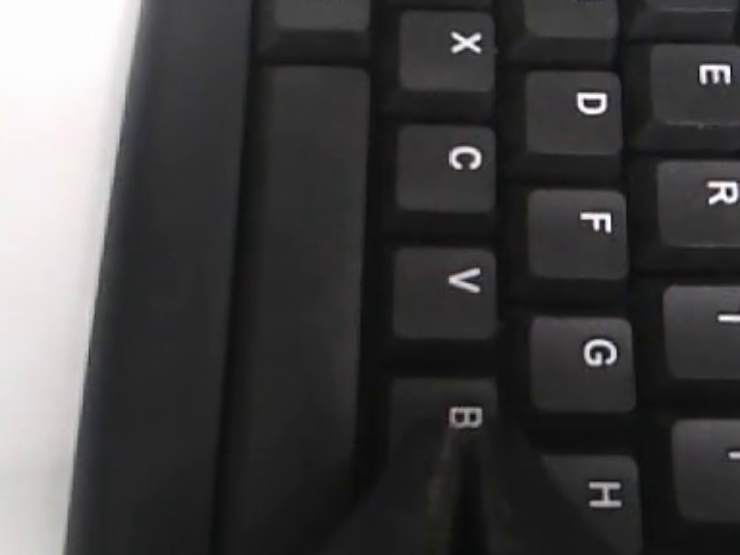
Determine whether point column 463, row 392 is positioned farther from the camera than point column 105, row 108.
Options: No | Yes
No
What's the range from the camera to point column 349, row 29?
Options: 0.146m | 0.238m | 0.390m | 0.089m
0.146m
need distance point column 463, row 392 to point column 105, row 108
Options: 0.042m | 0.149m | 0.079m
0.079m
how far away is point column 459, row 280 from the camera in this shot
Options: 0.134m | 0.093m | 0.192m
0.134m
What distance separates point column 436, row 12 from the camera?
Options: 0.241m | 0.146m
0.146m
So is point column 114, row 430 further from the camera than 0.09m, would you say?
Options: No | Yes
Yes
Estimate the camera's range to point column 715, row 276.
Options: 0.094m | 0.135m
0.135m
